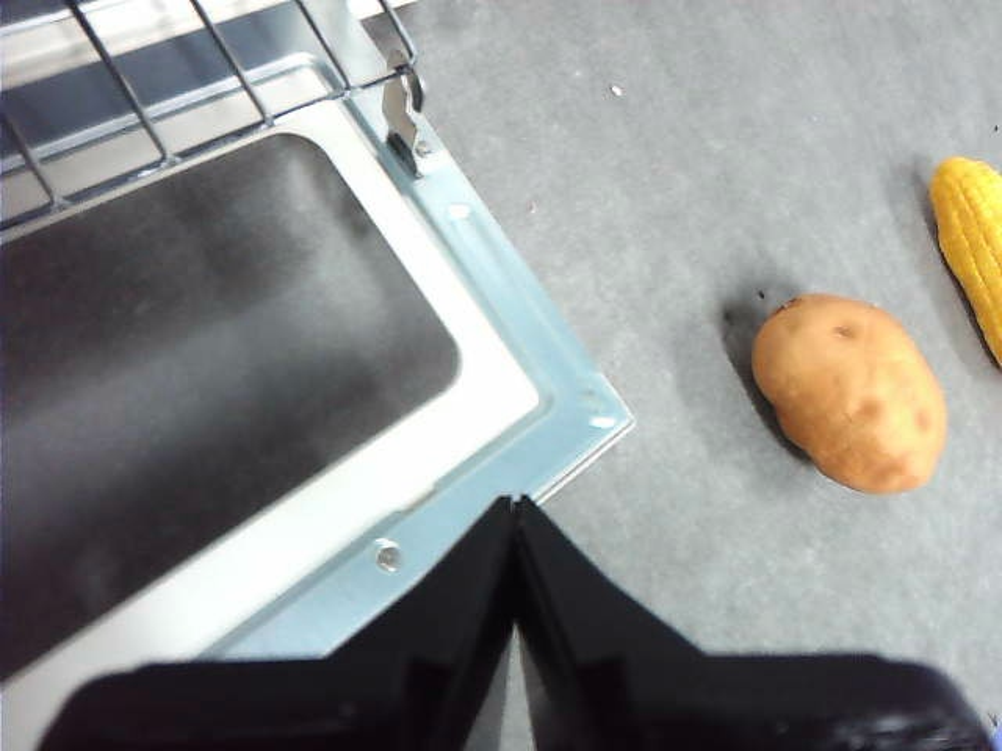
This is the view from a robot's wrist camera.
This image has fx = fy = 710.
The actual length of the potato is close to 94 millimeters.
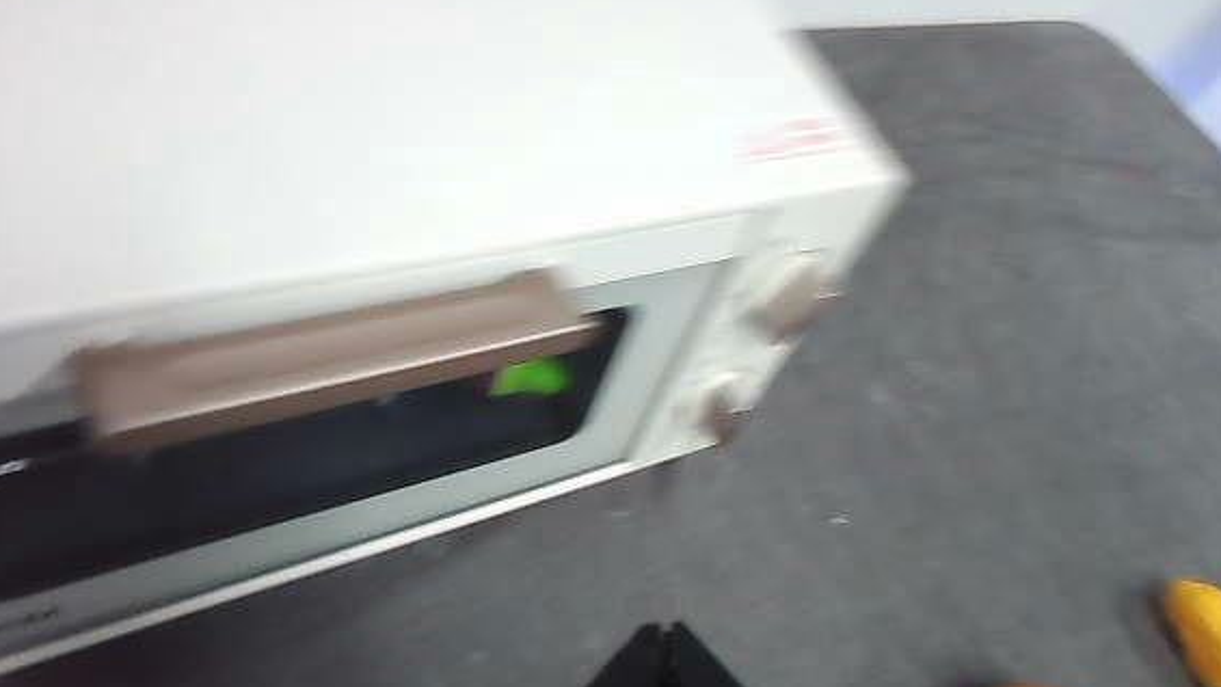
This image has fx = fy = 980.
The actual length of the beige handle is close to 134 millimeters.
